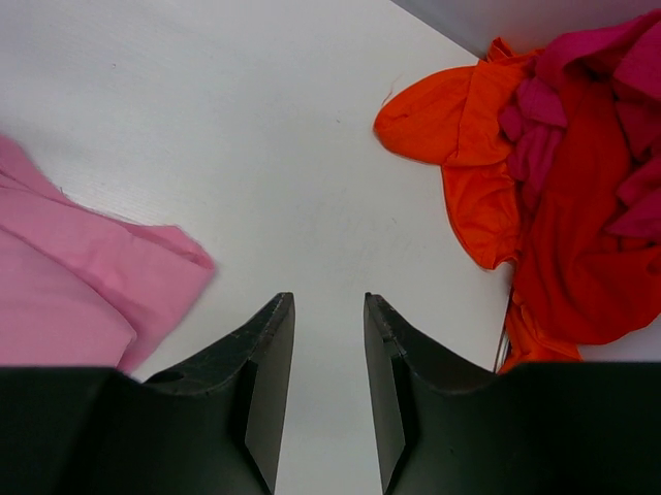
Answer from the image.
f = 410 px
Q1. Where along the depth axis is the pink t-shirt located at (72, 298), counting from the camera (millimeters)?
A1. It's 322 mm away.

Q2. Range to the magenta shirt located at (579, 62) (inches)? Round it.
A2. Somewhere near 16 in.

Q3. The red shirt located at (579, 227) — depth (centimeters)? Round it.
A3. Roughly 41 cm.

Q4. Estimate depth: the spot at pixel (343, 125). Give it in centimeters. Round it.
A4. Looks like 43 cm.

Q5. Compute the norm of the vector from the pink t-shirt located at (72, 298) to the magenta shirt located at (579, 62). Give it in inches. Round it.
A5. Estimated: 20 in.

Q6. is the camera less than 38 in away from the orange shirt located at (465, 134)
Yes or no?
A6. yes

